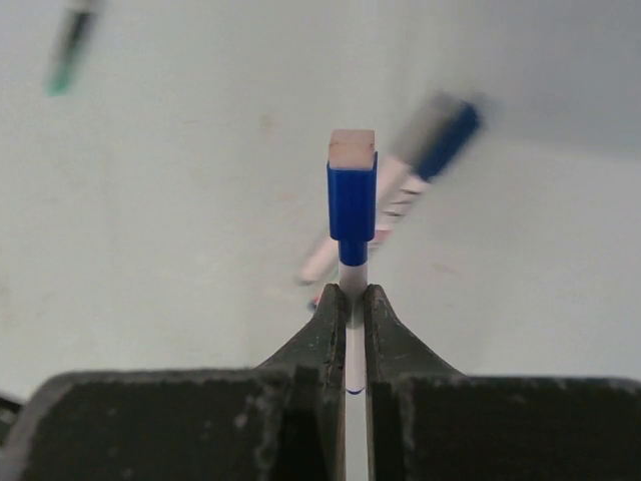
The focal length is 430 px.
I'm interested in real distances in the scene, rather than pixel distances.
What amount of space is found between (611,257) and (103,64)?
29.9 cm

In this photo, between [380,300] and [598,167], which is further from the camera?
[598,167]

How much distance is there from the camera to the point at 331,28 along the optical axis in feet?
0.70

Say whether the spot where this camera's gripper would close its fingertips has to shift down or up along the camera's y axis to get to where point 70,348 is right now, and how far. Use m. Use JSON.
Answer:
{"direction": "down", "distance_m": 0.067}

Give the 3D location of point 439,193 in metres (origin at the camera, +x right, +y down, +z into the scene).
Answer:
(0.061, -0.024, 0.217)

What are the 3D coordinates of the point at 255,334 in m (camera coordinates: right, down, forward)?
(-0.041, 0.061, 0.286)

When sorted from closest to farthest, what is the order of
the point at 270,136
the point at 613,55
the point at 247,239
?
1. the point at 613,55
2. the point at 270,136
3. the point at 247,239

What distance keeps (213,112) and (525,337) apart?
212 millimetres

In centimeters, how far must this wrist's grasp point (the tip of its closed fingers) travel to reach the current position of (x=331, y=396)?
8.4

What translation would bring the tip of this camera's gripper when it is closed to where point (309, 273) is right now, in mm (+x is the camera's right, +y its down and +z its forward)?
(-18, 0, 99)

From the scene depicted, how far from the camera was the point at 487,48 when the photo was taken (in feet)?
0.62

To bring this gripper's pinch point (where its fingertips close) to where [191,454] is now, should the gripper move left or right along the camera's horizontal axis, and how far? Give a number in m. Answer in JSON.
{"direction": "left", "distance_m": 0.022}

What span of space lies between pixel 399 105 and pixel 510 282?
10.7 cm

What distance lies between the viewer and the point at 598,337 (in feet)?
0.69

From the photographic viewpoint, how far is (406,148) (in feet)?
0.70

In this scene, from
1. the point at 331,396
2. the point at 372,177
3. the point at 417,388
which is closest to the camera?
the point at 417,388

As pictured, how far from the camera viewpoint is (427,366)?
0.255 feet

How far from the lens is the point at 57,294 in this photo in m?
0.34

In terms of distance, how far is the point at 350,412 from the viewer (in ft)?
0.38

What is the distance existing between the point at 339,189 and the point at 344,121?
4.80 inches

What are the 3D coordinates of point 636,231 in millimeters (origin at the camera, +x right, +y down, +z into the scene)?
(149, -4, 189)

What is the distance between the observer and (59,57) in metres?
0.27

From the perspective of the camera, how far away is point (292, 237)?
0.26 meters

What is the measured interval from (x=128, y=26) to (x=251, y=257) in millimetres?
148

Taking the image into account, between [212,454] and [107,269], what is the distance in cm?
31.6

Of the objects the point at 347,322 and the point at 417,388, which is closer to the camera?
the point at 417,388
